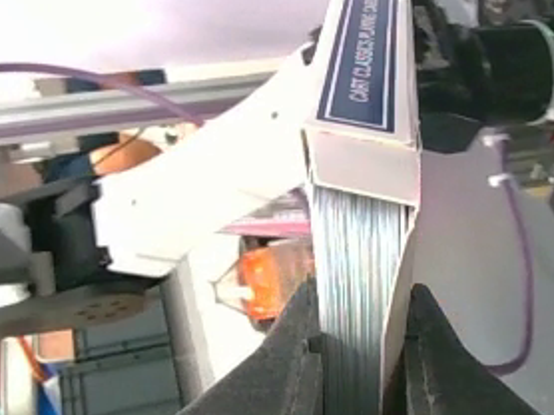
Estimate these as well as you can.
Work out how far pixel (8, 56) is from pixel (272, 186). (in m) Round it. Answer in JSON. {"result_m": 0.40}
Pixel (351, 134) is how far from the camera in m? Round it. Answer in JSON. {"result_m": 0.12}
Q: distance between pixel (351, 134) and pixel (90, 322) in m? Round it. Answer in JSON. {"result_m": 0.49}
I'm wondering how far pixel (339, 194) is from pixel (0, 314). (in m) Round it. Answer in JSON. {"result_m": 0.47}
